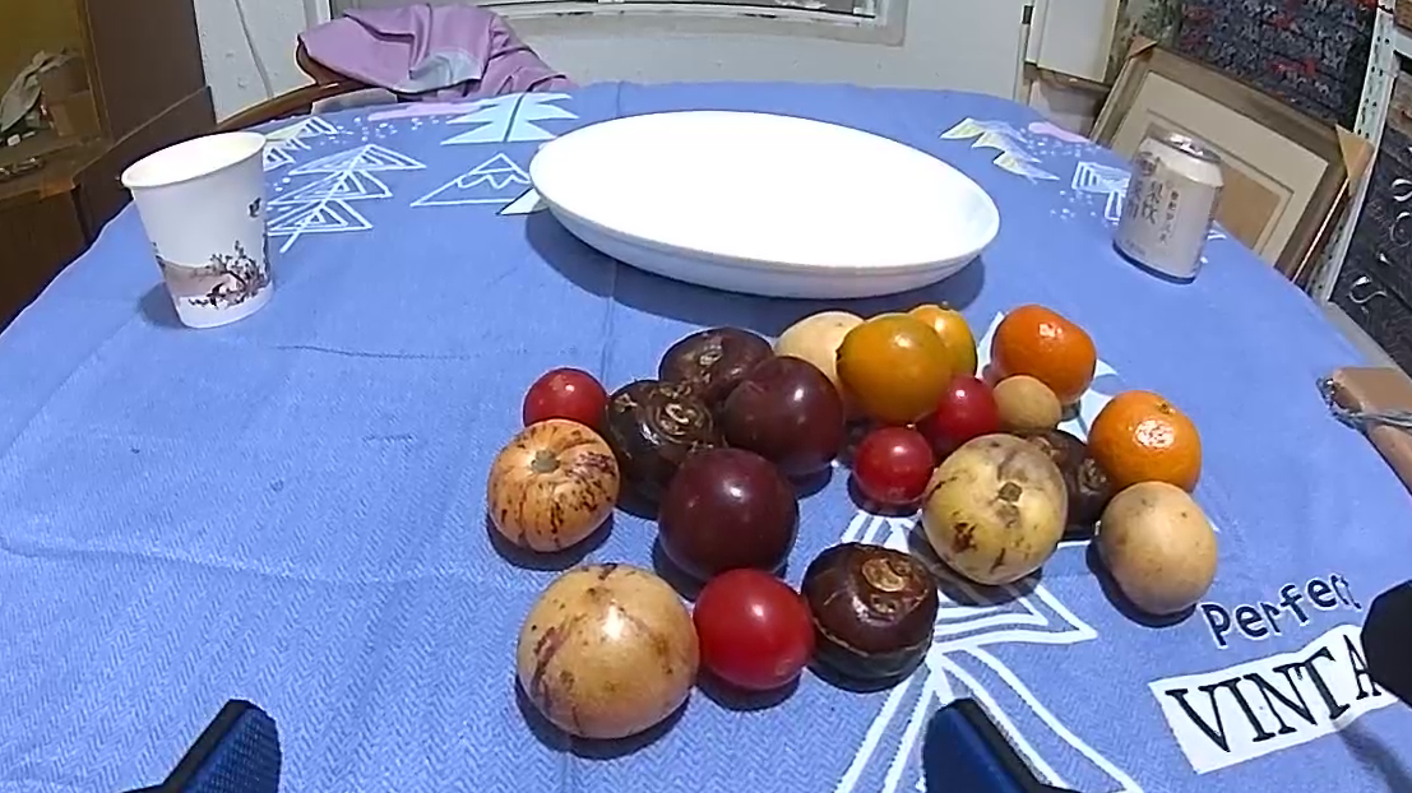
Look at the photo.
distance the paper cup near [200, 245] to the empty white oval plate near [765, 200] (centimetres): 31.3
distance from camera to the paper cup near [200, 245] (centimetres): 32.1
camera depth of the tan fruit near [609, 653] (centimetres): 17.3
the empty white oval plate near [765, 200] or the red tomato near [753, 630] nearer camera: red tomato
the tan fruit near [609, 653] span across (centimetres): 4.3
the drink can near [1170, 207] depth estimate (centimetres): 37.6
